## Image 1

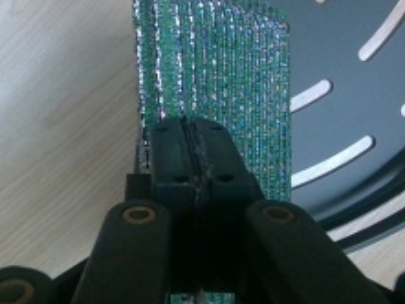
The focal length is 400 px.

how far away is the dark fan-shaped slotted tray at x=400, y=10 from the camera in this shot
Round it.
approximately 23 cm

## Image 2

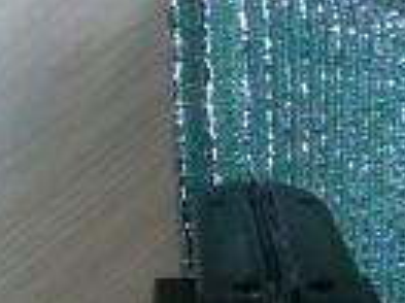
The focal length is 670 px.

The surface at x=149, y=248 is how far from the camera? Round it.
approximately 24 cm

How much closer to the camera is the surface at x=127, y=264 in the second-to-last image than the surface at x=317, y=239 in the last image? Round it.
4 cm

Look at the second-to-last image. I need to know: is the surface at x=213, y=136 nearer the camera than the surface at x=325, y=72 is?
yep

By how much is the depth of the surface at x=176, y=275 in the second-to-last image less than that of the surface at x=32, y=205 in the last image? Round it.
15 cm

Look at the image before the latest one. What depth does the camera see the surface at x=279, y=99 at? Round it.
approximately 18 cm

